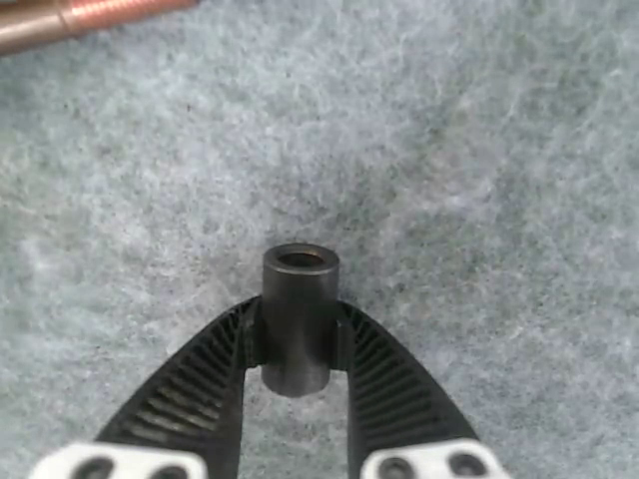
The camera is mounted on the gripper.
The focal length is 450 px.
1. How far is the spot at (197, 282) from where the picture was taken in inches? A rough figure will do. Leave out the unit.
5
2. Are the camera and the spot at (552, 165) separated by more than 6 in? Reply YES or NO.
NO
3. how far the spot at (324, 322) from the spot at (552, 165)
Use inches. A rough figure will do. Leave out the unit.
3
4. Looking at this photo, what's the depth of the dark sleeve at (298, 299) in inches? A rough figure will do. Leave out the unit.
4
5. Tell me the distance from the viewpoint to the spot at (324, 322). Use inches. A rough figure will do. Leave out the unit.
4
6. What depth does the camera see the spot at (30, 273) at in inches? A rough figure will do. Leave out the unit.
5
